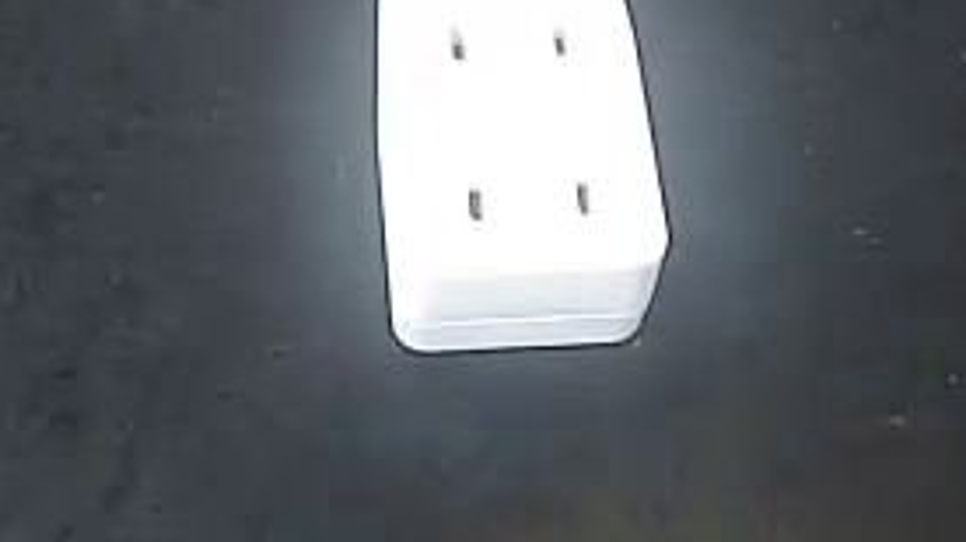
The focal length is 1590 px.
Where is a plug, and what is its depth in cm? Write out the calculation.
Location: (526, 232)
Edge pixels: (381, 140), (649, 120)
Span in pixels = sqrt((649 - 381)^2 + (140 - 120)^2) = 269 px
Real span ≈ 3.1 cm
Distance from the camera = focal length * real span / span in pixels = 1590 * 3.1 / 269 = 18.3 cm
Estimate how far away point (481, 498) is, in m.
0.18
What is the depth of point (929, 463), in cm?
18.6
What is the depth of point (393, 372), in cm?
18.9
